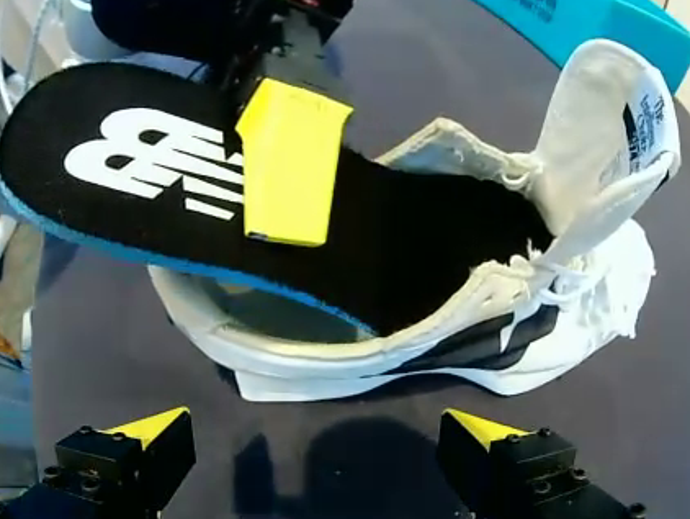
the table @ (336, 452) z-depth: 17.3 cm
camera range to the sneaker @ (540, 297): 12.1 cm
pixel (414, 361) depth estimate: 12.8 cm
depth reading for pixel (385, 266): 10.1 cm
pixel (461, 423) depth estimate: 9.4 cm
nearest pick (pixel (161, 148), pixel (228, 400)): Pixel (161, 148)
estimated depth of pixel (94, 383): 19.4 cm
